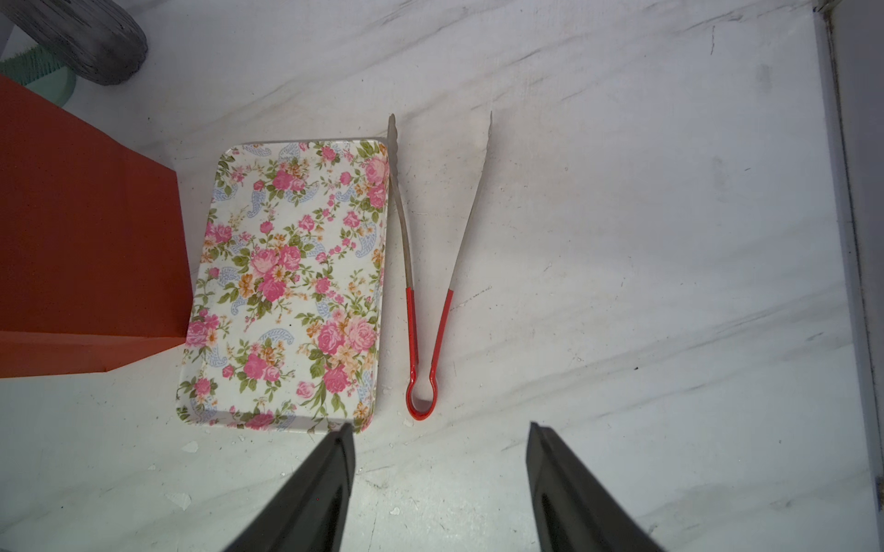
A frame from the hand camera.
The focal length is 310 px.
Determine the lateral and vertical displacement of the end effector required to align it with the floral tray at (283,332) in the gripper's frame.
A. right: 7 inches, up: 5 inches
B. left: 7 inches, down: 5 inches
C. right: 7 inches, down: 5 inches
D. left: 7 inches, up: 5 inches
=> B.
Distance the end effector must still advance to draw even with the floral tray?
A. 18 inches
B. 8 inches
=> B.
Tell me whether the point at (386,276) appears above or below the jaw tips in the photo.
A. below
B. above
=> B.
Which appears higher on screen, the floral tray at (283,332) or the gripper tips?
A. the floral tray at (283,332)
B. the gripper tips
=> A.
